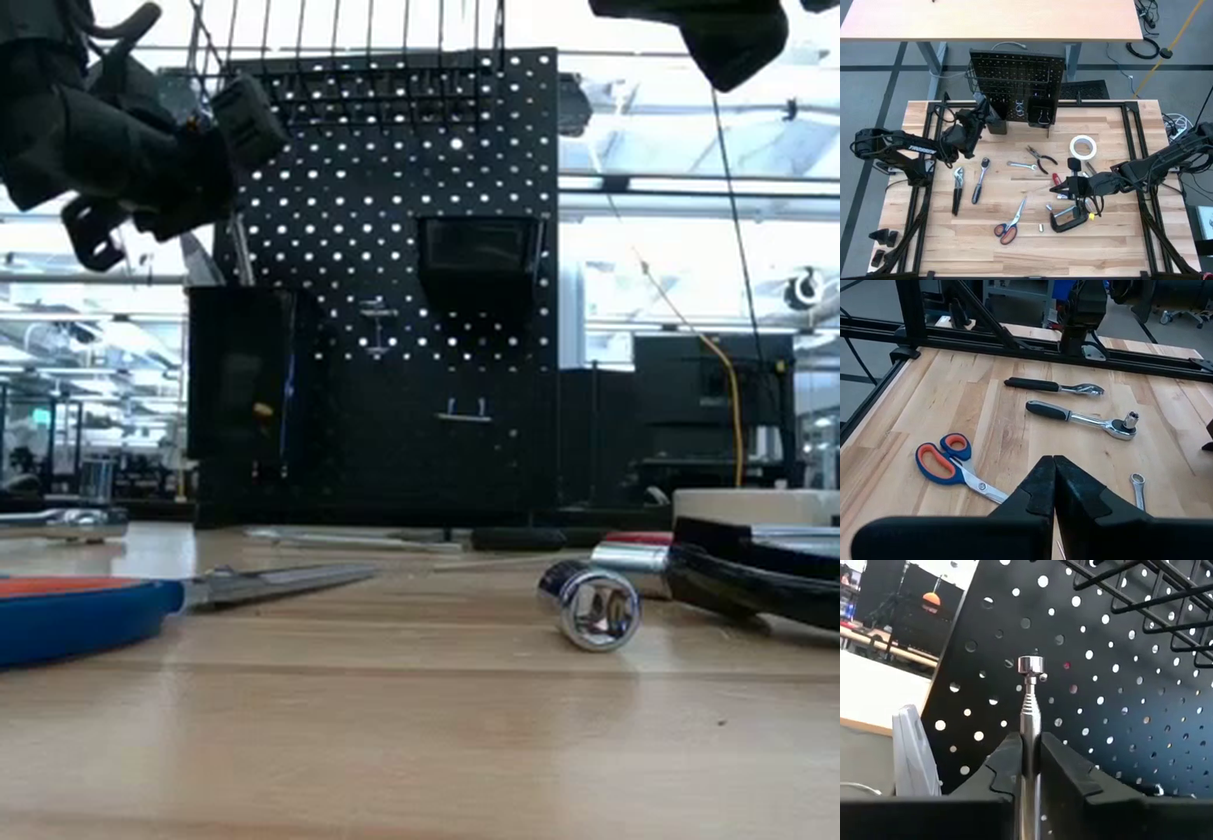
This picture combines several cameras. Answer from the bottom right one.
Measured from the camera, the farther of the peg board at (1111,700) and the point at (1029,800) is the peg board at (1111,700).
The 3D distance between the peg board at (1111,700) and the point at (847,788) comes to 67.1 inches.
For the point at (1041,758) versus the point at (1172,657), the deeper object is the point at (1172,657).
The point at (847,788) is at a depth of 54.6 inches.
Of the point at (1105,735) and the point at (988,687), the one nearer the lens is the point at (988,687).
